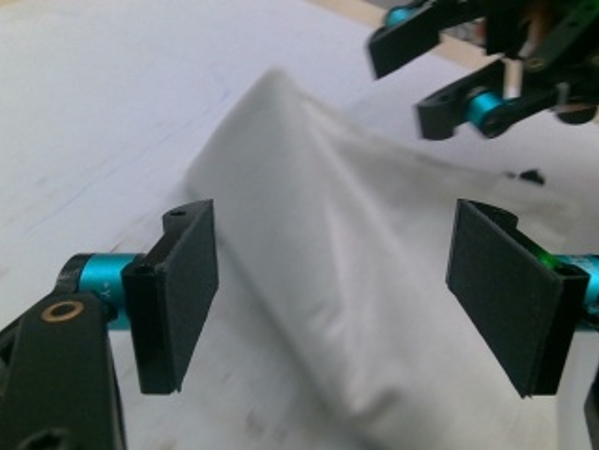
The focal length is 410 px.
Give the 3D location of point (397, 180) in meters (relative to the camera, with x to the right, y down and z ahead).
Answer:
(0.062, -0.028, 0.258)

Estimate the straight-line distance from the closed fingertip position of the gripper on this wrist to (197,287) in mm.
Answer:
39

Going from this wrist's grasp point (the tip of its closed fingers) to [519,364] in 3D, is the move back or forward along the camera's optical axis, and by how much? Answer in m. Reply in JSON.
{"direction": "back", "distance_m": 0.033}

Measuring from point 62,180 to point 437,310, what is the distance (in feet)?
0.661

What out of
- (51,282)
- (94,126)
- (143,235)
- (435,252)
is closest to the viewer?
(51,282)

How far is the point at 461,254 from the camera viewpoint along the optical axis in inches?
4.23

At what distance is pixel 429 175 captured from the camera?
0.266 metres

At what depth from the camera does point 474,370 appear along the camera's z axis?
17.9 cm

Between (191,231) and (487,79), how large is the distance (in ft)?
0.502

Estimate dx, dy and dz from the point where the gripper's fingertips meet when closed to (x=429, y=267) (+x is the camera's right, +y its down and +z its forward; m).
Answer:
(0.059, 0.015, 0.101)

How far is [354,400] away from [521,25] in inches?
7.87

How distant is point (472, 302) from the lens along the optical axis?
98 millimetres

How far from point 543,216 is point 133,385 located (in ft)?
0.837

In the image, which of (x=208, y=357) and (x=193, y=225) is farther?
(x=208, y=357)

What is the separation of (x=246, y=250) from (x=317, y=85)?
0.626 ft

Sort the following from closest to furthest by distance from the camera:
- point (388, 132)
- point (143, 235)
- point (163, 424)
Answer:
point (163, 424) → point (143, 235) → point (388, 132)

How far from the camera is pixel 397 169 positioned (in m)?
0.265

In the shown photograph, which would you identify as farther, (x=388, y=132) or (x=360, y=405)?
(x=388, y=132)

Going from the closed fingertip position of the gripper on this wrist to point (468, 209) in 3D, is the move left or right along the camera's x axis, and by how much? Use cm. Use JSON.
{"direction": "right", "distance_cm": 3.3}

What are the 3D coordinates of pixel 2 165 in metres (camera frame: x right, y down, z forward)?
(-0.156, -0.031, 0.212)

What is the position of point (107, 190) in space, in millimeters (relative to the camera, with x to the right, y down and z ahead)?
(-101, -18, 213)

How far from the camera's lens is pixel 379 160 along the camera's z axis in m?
0.265

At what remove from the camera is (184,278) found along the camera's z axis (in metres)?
0.083

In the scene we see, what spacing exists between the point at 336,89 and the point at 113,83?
0.168 m

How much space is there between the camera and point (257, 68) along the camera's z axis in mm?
332

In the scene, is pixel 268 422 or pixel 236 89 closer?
pixel 268 422

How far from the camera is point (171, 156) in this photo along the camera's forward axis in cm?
24.1
